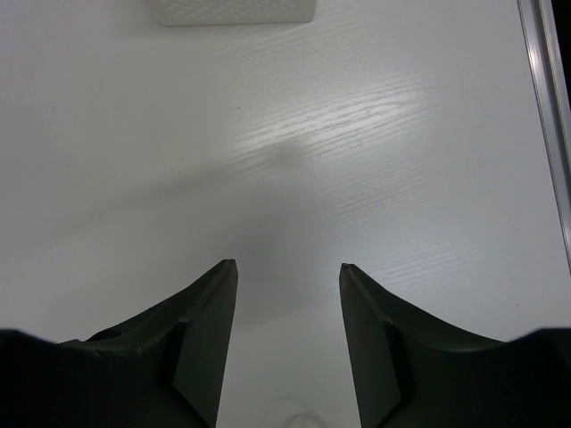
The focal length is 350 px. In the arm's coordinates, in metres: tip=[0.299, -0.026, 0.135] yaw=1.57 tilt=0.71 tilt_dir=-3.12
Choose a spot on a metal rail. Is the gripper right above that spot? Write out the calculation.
Metal rail: at (544, 89)
Where the gripper would land: (290, 218)
Gap right in the picture ≈ 0.208 m
Gap up in the picture ≈ 0.106 m
Picture right, in the arm's axes = (cos(yaw), sin(yaw)) = (cos(1.57), sin(1.57)) = (0.001, 1.000)
Picture up, in the arm's axes = (-sin(yaw), cos(yaw)) = (-1.000, 0.001)
Move = gap right * picture right + gap up * picture up = 0.208 * (0.001, 1.000) + 0.106 * (-1.000, 0.001) = (-0.106, 0.208) m
Goal = tip + move = (0.299, -0.026) + (-0.106, 0.208) = (0.193, 0.182) m
Distance to move = sqrt((-0.106)^2 + 0.208^2) = 0.233 m
Lined up (within 0.02 m)? 0.233 >= 0.02, so no
